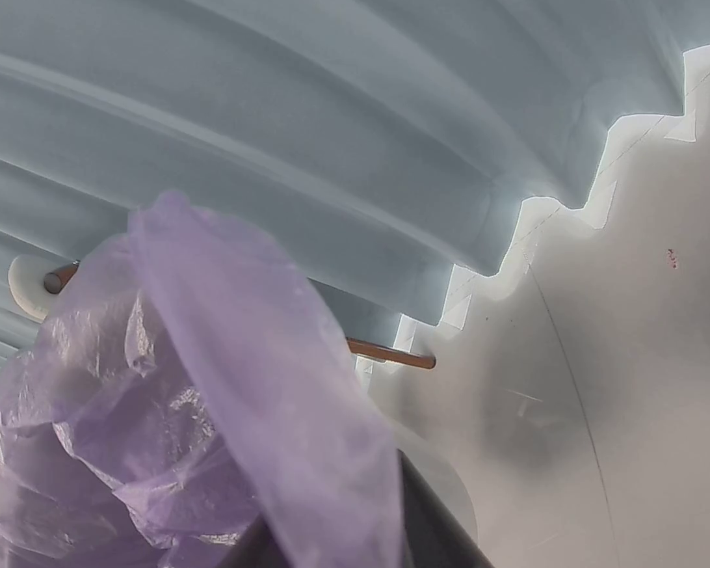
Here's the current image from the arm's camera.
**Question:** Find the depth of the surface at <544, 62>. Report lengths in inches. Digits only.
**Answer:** 15.9

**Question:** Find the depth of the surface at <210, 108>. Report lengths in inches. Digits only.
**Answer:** 15.7

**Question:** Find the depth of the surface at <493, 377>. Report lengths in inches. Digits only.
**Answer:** 24.0

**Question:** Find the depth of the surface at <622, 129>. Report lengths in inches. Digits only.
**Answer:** 19.5

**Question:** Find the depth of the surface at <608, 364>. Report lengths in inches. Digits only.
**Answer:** 16.5

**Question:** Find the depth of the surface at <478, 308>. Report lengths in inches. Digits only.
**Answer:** 28.3

